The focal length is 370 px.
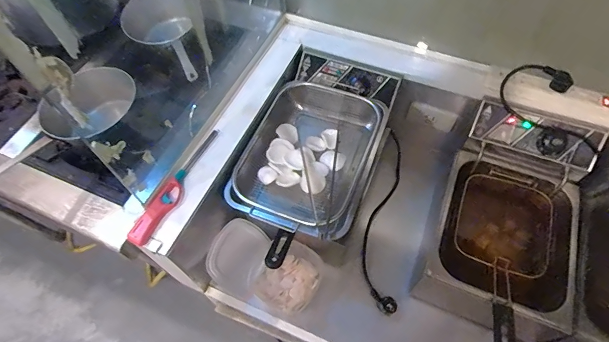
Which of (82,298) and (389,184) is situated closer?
(389,184)

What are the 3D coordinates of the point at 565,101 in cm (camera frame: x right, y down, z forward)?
(55.2, -14.8, 77.2)

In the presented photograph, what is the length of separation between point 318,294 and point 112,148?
53.4cm

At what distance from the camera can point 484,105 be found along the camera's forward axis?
0.801 meters

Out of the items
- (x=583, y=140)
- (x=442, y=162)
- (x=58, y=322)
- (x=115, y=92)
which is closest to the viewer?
(x=583, y=140)

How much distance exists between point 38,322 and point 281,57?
154.4 centimetres

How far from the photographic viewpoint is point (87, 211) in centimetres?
74.8

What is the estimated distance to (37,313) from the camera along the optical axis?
155.1cm

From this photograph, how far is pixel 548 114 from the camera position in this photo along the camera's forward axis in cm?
77.7

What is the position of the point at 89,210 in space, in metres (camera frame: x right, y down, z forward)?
(-0.441, 0.081, 0.750)

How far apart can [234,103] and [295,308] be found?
1.575 ft

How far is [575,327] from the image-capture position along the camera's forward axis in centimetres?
64.6

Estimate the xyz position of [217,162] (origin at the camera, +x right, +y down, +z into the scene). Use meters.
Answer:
(-0.177, -0.018, 0.740)

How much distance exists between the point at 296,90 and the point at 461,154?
40.9 centimetres

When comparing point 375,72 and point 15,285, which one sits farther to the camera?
point 15,285

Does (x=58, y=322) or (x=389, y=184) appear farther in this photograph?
(x=58, y=322)

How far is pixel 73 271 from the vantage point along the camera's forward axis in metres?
1.598

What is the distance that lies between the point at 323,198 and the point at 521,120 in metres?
0.461

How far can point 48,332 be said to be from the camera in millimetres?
1502

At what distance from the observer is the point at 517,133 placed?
794 mm

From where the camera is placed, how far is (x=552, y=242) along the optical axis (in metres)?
0.791

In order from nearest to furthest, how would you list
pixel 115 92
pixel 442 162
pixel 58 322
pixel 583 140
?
1. pixel 583 140
2. pixel 115 92
3. pixel 442 162
4. pixel 58 322

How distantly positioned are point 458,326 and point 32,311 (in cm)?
170.1
